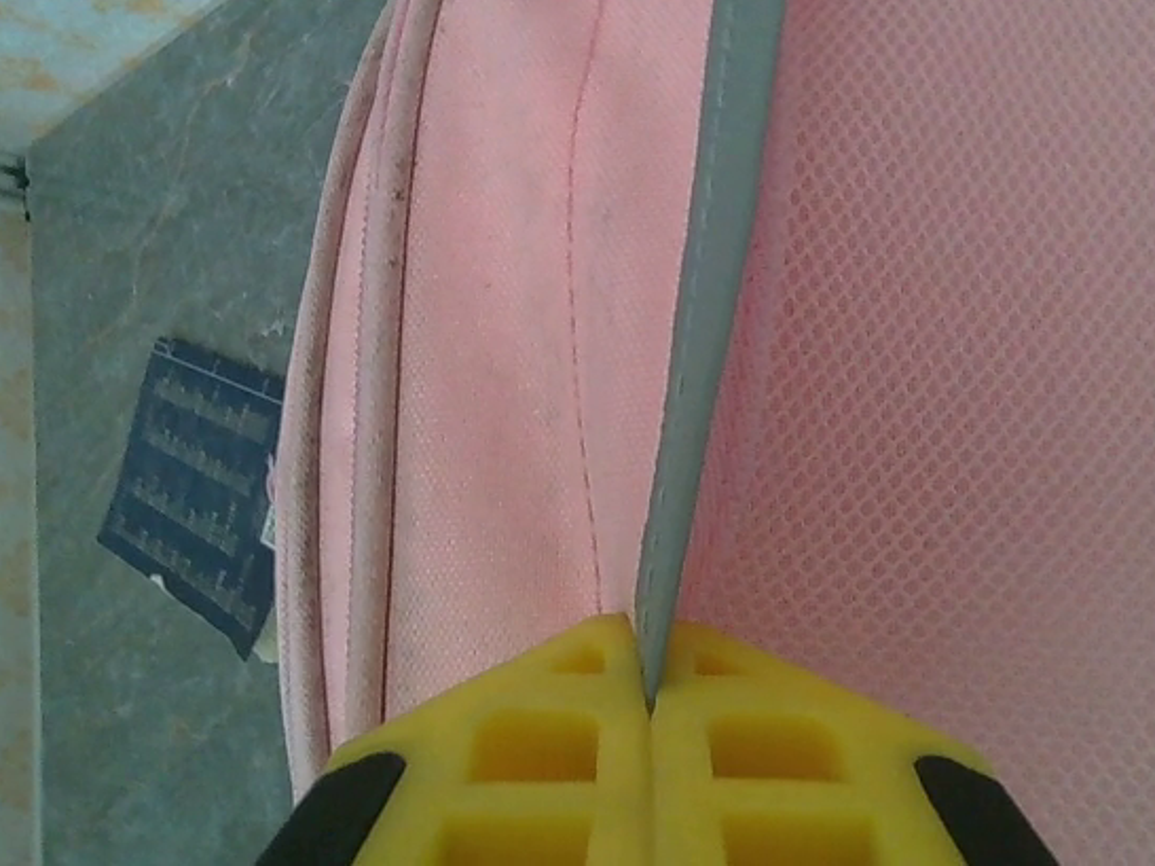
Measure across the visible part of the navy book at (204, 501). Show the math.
Real size ≈ 13.2 cm
Endpoints: (177, 598), (245, 364)
Size in the image = sqrt((245 - 177)^2 + (598 - 364)^2) = 244 px
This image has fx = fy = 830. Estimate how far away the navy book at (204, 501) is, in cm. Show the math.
Depth = focal length * real size / size in the image = 830 * 13.2 / 244 = 44.9 cm
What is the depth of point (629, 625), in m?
0.088
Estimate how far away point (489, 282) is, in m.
0.158
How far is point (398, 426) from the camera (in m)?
0.157
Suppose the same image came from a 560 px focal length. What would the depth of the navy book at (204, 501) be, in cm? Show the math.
Depth = focal length * real size / size in the image = 560 * 13.2 / 244 = 30.3 cm
